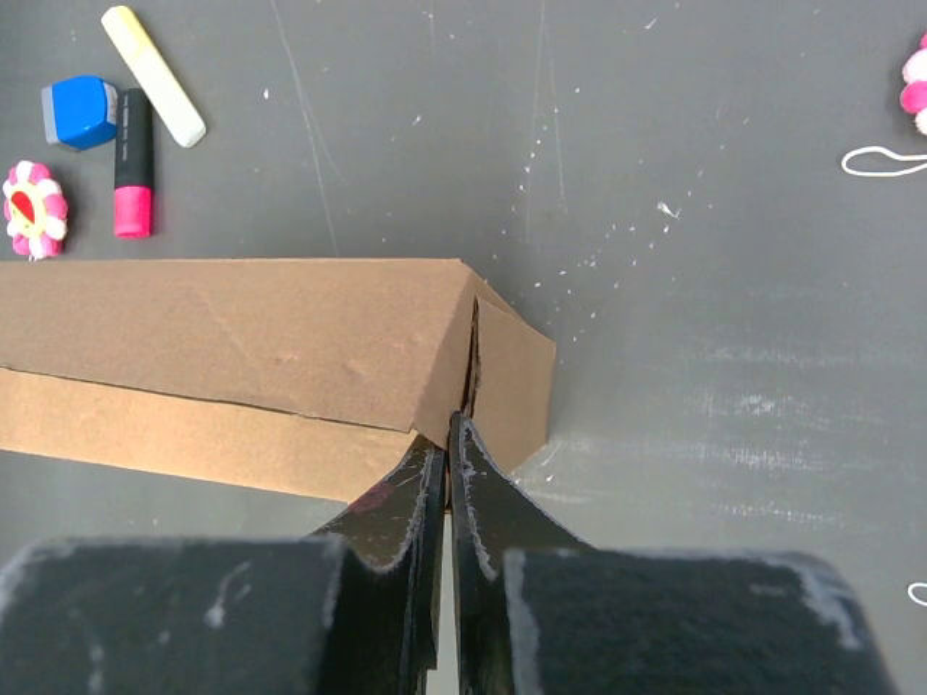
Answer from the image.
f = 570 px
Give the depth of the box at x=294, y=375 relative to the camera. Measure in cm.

About 14.6 cm.

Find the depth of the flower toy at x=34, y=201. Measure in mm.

About 407 mm.

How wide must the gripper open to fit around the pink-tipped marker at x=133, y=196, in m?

About 0.024 m.

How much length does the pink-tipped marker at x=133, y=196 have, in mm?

About 108 mm.

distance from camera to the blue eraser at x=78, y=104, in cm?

About 40.0 cm.

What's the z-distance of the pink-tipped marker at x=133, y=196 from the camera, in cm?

About 39.1 cm.

